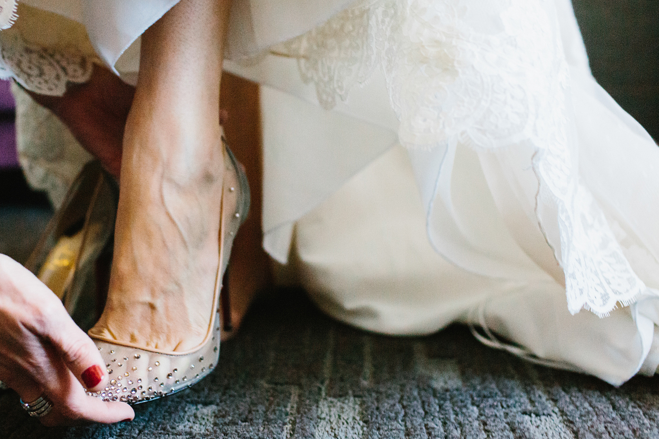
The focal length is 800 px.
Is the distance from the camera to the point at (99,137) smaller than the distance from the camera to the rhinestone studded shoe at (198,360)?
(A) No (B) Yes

A

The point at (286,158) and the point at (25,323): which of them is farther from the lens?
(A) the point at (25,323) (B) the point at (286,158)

B

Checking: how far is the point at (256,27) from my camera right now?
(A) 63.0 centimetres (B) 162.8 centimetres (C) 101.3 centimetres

A

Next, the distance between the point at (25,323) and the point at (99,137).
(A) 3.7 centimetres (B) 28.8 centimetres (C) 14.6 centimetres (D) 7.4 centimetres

B

